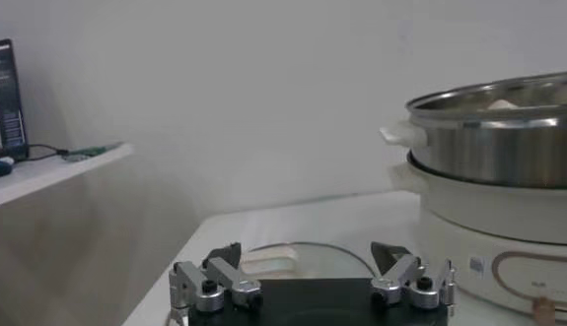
Operator: what depth is the spot at (123, 318) at
Tell me briefly.
Robot: 0.899 metres from the camera.
Operator: If I'm looking through this camera, how far away is the spot at (460, 138)? Tell me briefly.
Robot: Roughly 0.319 metres.
Operator: Straight-line distance, the spot at (108, 150) to the spot at (472, 181)? Tell me briefly.
Robot: Roughly 0.575 metres.
Operator: Checking: how far is the spot at (335, 21) from my camera right now? Tell me briefly.
Robot: It's roughly 0.657 metres from the lens.
